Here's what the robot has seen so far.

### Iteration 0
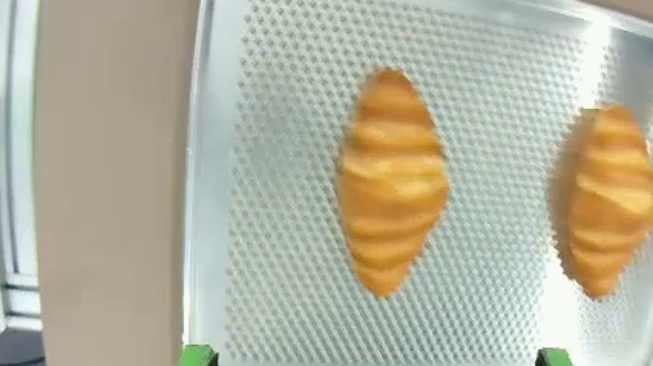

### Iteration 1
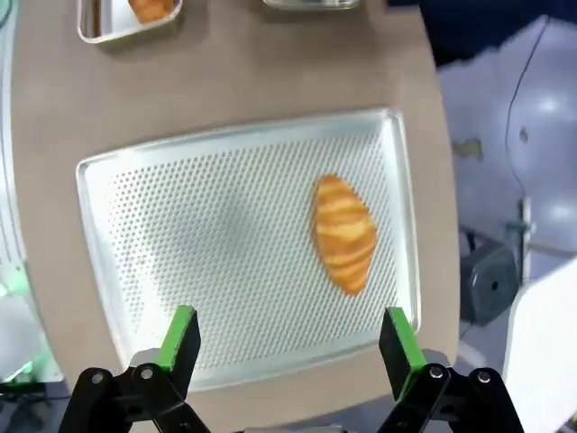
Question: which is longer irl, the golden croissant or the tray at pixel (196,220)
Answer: The tray.

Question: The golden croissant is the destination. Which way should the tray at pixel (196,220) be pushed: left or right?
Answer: Right.

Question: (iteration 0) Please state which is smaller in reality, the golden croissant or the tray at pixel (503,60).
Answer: The golden croissant.

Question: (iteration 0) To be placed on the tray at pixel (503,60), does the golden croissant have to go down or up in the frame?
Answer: Up.

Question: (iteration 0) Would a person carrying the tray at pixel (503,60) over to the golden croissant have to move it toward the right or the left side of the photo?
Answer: Left.

